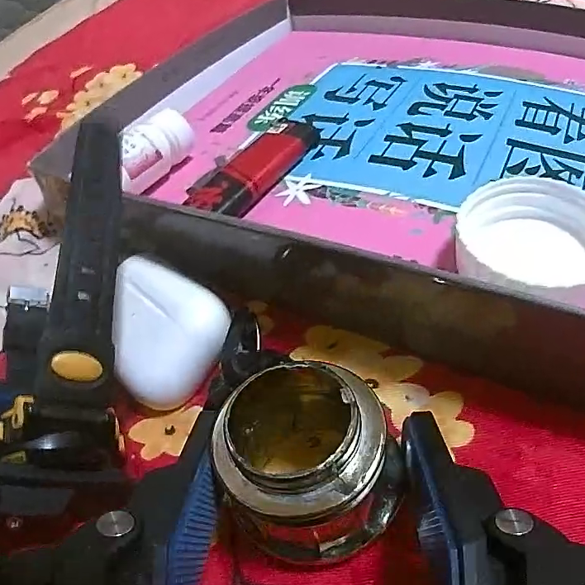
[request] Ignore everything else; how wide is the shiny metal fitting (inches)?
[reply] Approximately 1.4 inches
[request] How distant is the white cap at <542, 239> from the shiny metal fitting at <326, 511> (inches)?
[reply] Approximately 4.3 inches
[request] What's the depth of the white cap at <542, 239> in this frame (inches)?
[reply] Approximately 5.9 inches
